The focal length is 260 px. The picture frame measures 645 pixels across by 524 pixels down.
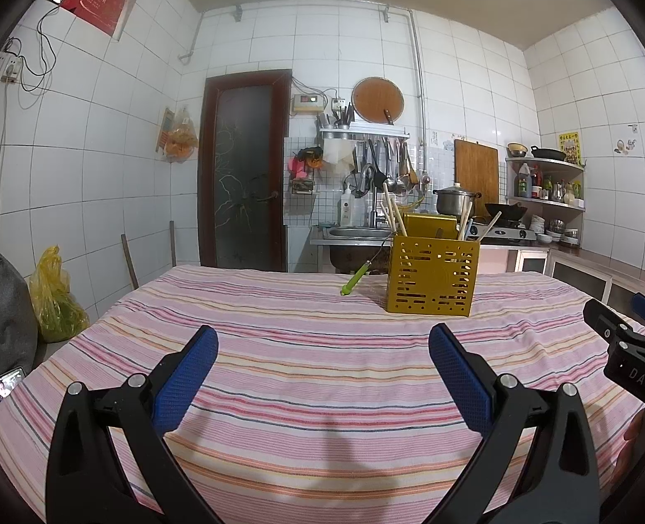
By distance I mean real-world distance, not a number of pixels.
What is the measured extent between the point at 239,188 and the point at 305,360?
1.606 meters

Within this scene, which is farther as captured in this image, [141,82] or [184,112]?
[184,112]

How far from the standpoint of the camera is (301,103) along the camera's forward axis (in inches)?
58.13

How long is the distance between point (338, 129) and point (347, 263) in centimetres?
86.4

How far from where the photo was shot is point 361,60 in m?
1.420

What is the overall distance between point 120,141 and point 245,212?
3.253ft

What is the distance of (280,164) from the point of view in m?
1.609

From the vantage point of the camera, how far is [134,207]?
121.6 cm

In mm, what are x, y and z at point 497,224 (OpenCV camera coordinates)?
(1136, -239, 1375)

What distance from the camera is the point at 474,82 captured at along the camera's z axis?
144.2cm

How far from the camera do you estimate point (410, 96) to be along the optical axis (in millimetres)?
1490

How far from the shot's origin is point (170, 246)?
167.8 centimetres

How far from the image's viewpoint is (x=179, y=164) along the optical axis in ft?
5.182

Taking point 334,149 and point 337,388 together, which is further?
point 334,149

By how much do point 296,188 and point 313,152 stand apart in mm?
248

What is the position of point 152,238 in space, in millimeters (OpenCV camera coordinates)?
(-1139, -152, 1445)

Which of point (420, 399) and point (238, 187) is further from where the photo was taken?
point (238, 187)

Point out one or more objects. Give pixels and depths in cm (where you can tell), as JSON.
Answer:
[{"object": "striped tablecloth", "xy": [314, 377], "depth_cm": 25.2}, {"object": "yellow bag", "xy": [54, 298]}, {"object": "sink", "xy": [351, 232]}, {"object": "yellow perforated utensil holder", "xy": [432, 276], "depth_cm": 39.2}, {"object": "green-handled utensil", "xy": [355, 280], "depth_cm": 50.2}]
